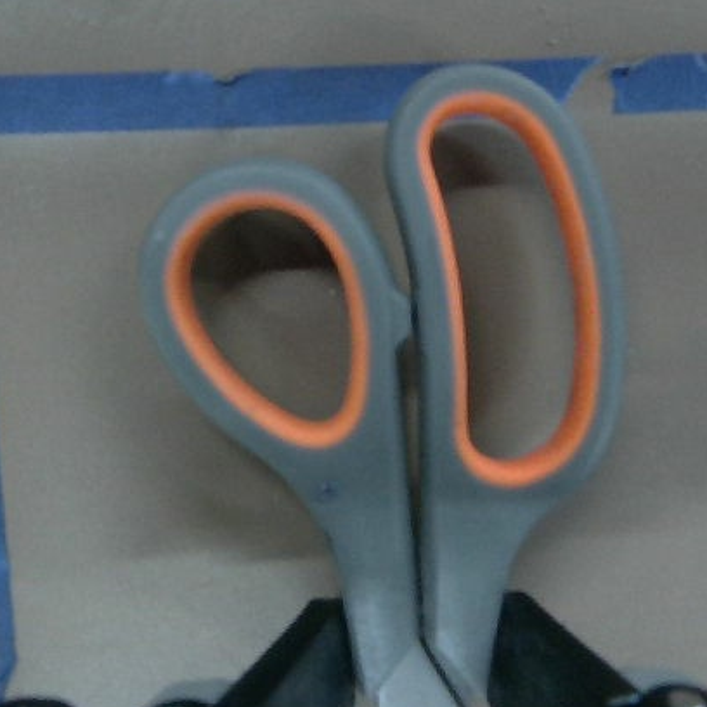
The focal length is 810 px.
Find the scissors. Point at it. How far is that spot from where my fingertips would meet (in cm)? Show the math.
Where the fingertips would meet: pixel (414, 631), depth ≈ 16.0 cm
Scissors: pixel (423, 584), depth ≈ 13.7 cm
Forward = object depth - fingertip depth = 13.7 - 16.0 = -2.3 cm
Right of the fingertips ≈ 0.0 cm
Down from the fingertips ≈ -1.6 cm
Total distance = √(forward² + right² + down²) = √((-2.3)² + 0.0² + (-1.6)²) = 2.8 cm
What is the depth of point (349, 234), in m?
0.136
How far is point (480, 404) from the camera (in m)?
0.152
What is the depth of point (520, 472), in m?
0.140
